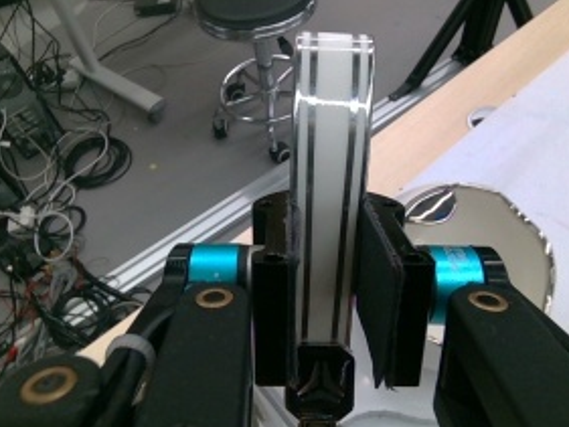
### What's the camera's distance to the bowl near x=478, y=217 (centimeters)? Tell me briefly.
In this image, the depth of the bowl near x=478, y=217 is roughly 32.9 centimeters.

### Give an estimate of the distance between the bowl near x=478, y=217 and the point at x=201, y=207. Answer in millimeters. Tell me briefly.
The real-world distance between the bowl near x=478, y=217 and the point at x=201, y=207 is approximately 1042 millimeters.

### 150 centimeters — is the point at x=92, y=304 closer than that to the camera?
Yes.

